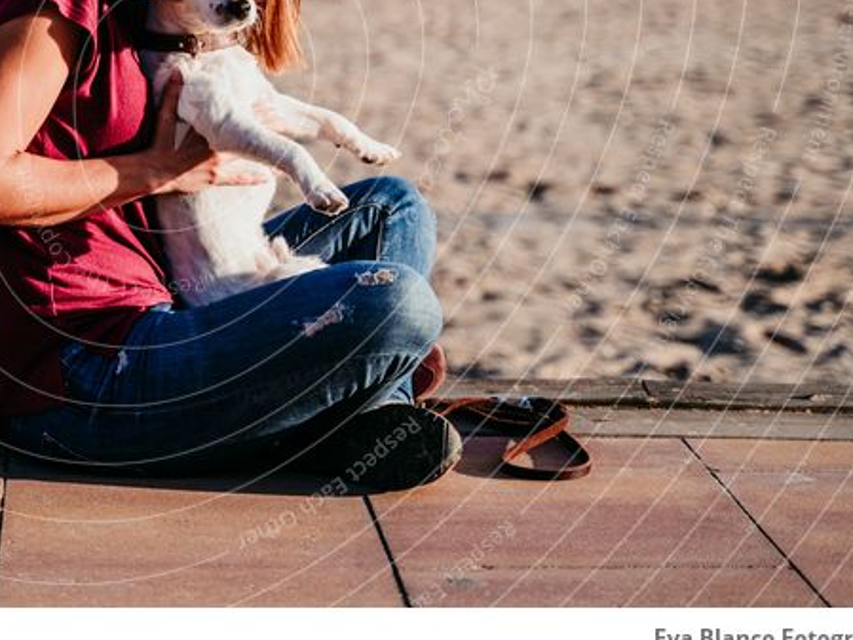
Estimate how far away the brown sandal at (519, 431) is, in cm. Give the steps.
Edge pixels: (429, 405), (590, 470)
Real span ≈ 44.4 cm
Apparent span = √((590 − 429)² + (470 − 405)²) = 174 px
Focal length ≈ 1630 px
Distance from the camera = focal length × real span / apparent span = 1630 × 44.4 / 174 = 415.9 cm
